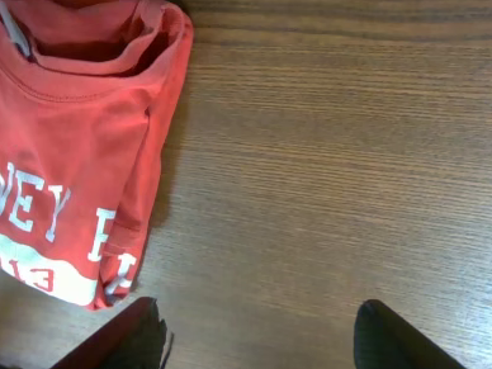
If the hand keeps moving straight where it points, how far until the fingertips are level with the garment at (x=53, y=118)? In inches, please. 6.5
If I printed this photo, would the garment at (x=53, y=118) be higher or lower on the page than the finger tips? higher
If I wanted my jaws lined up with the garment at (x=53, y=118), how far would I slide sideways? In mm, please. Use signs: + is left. +125
